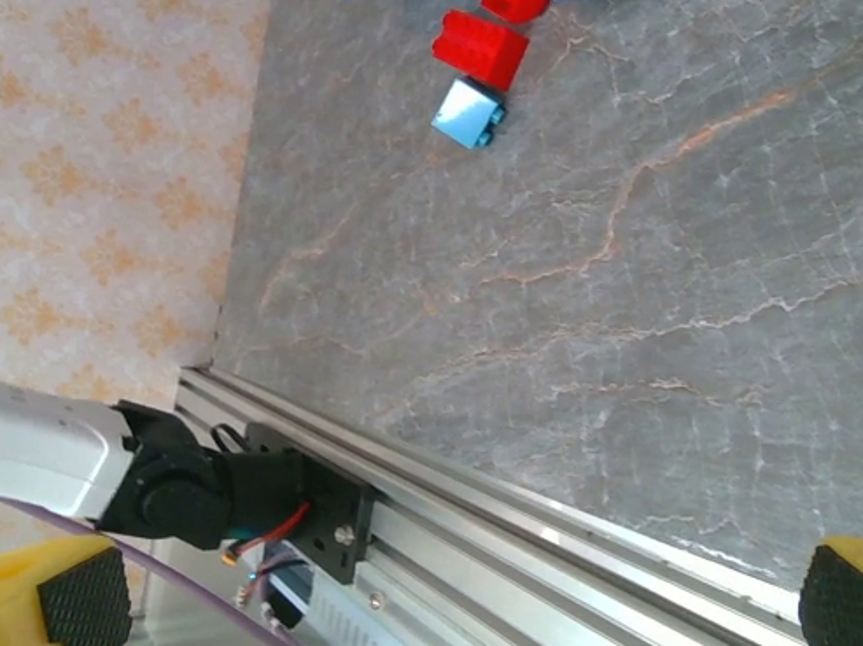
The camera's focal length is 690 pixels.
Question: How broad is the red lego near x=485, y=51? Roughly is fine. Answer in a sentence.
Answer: The red lego near x=485, y=51 measures 0.03 metres across.

